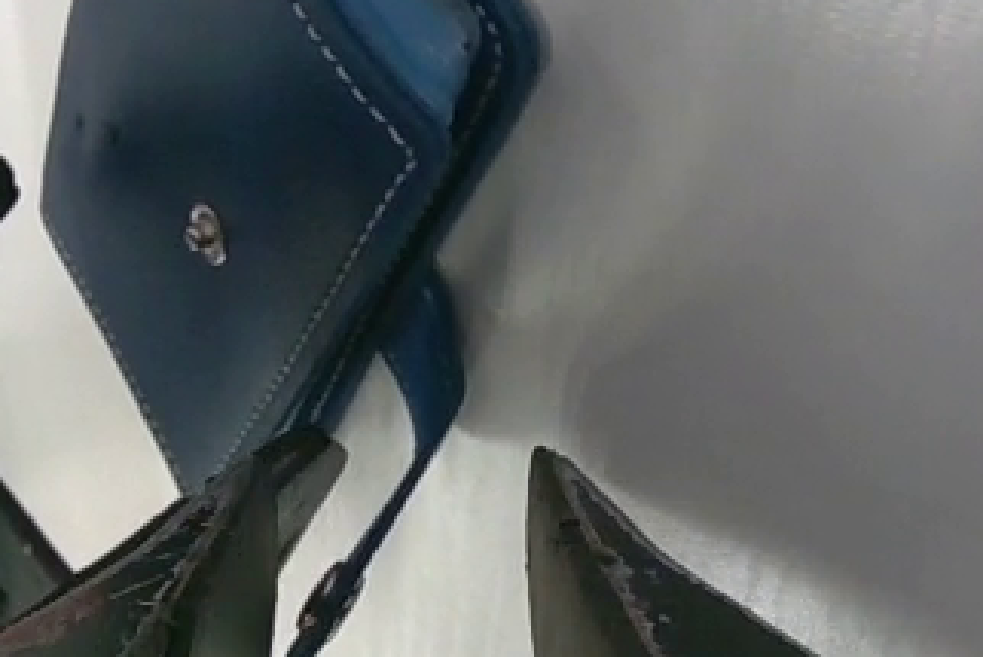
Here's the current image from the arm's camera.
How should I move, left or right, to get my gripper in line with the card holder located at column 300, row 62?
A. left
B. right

A.

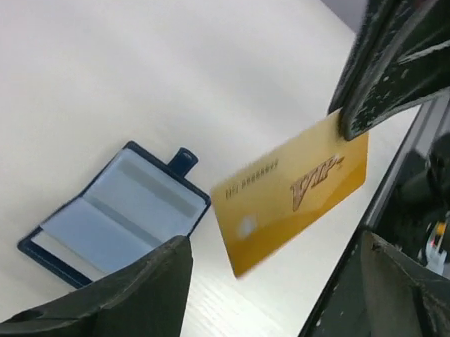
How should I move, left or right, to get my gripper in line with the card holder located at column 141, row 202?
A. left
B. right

A.

